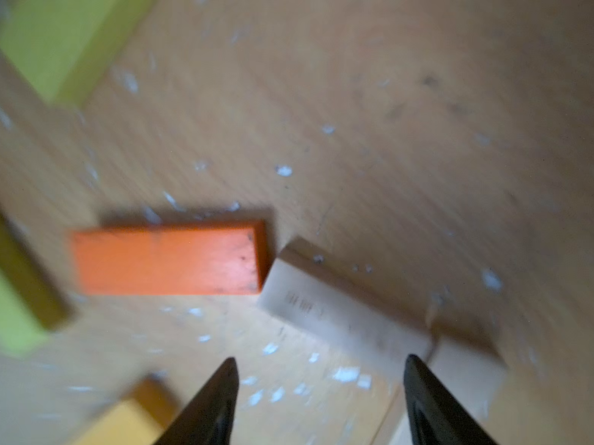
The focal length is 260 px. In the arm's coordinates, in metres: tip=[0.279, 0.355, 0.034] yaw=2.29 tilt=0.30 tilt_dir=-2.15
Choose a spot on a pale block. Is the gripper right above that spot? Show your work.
Pale block: at (340, 315)
Where the gripper would land: (317, 344)
Offset right in the picture ≈ 0.010 m
Offset up in the picture ≈ 0.013 m
Picture right, in the arm's axes = (cos(yaw), sin(yaw)) = (cos(2.29), sin(2.29)) = (-0.659, 0.752)
Picture up, in the arm's axes = (-sin(yaw), cos(yaw)) = (-0.752, -0.659)
Move = offset right · picture right + offset up · picture up = 0.010 · (-0.659, 0.752) + 0.013 · (-0.752, -0.659) = (-0.016, -0.001) m
New position = tip + move = (0.279, 0.355) + (-0.016, -0.001) = (0.263, 0.354) m
Length of the move = √((-0.016)² + (-0.001)²) = 0.016 m
Lined up (within 0.02 m)? 0.016 < 0.02, so yes
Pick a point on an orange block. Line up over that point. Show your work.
Orange block: at (168, 262)
Where the gripper would land: (317, 344)
Offset right in the picture ≈ -0.062 m
Offset up in the picture ≈ 0.034 m
Picture right, in the arm's axes = (cos(yaw), sin(yaw)) = (cos(2.29), sin(2.29)) = (-0.659, 0.752)
Picture up, in the arm's axes = (-sin(yaw), cos(yaw)) = (-0.752, -0.659)
Move = offset right · picture right + offset up · picture up = -0.062 · (-0.659, 0.752) + 0.034 · (-0.752, -0.659) = (0.015, -0.069) m
New position = tip + move = (0.279, 0.355) + (0.015, -0.069) = (0.294, 0.286) m
Length of the move = √(0.015² + (-0.069)²) = 0.071 m
Lined up already (within 0.02 m)? 0.071 ≥ 0.02, so no
